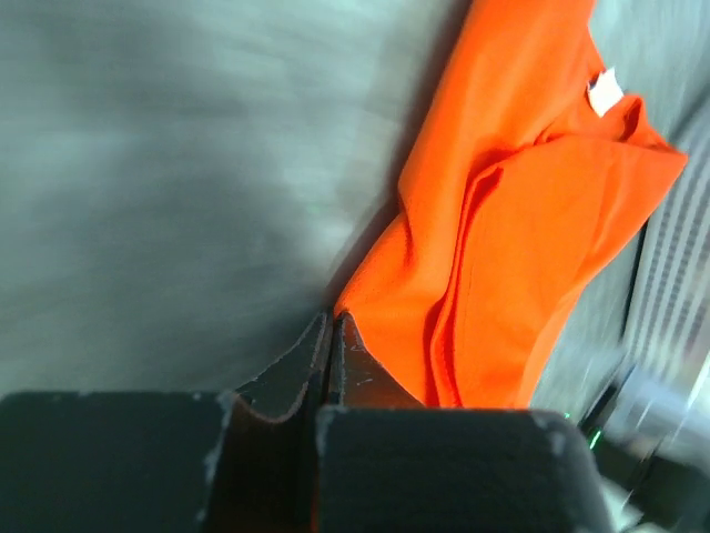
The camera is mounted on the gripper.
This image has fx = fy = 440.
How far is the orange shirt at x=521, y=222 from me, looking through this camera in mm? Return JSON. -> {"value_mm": 204}
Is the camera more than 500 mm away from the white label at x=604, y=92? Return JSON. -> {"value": false}
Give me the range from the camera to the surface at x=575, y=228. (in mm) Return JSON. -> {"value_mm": 235}
